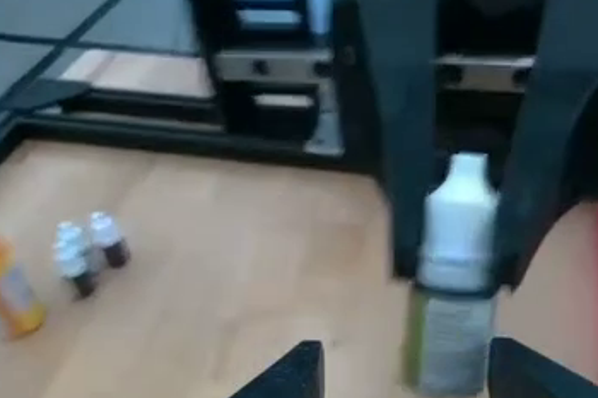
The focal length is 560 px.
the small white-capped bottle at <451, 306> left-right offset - 9 mm right
